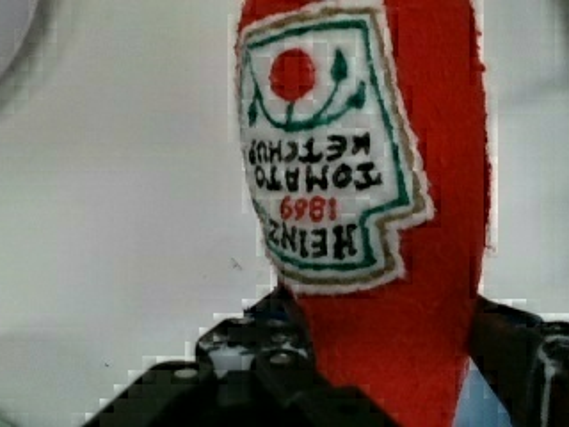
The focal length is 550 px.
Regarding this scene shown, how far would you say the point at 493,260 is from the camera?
0.311m

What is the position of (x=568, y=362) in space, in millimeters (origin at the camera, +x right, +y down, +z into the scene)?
(60, 31, 118)

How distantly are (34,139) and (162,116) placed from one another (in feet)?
0.259

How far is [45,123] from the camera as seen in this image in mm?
326

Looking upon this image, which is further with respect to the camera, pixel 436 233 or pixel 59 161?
pixel 59 161

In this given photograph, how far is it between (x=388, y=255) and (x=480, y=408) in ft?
0.659

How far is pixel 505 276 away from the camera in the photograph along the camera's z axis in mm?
309

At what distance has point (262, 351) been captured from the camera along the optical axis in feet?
0.379

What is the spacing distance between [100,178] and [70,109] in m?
0.047

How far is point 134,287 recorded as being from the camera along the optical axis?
31.4cm

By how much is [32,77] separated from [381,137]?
274 mm

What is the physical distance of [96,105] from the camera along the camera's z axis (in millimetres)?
325

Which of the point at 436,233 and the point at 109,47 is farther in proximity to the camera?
the point at 109,47

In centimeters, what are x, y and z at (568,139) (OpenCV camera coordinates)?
(16.1, -4.2, 31.7)

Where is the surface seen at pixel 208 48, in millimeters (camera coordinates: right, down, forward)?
(-45, -98, 324)

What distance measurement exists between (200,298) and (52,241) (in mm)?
94

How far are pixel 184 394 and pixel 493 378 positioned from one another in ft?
0.293

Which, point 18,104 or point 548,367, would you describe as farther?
point 18,104

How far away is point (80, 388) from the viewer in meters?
0.310

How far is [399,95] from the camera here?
12.2 centimetres

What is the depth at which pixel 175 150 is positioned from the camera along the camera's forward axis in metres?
0.319
